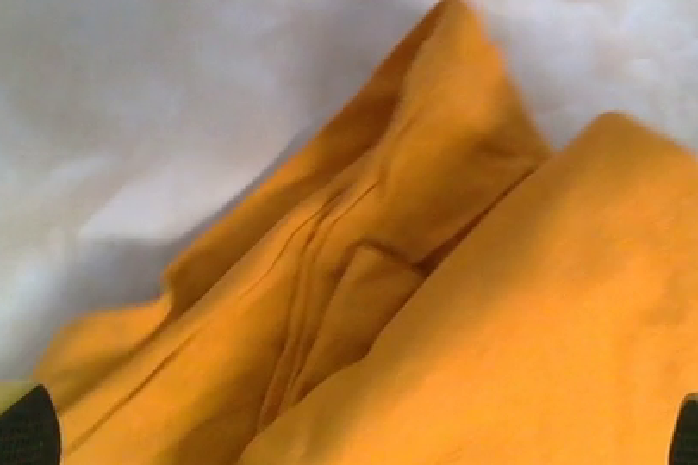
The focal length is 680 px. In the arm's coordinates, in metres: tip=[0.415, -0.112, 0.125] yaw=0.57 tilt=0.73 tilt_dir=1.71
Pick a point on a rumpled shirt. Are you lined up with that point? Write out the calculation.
Rumpled shirt: at (543, 324)
Where the gripper would land if lowered straight down: (240, 365)
Error right in the image ≈ 0.066 m
Error up in the image ≈ 0.011 m
Image right, in the arm's axes = (cos(yaw), sin(yaw)) = (cos(0.57), sin(0.57)) = (0.842, 0.540)
Image up, in the arm's axes = (-sin(yaw), cos(yaw)) = (-0.540, 0.842)
Move = error right × image right + error up × image up = 0.066 × (0.842, 0.540) + 0.011 × (-0.540, 0.842) = (0.050, 0.045) m
Target = tip + move = (0.415, -0.112) + (0.050, 0.045) = (0.465, -0.067) m
Distance to move = √(0.050² + 0.045²) = 0.067 m
Lined up (within 0.02 m)? 0.067 ≥ 0.02, so no
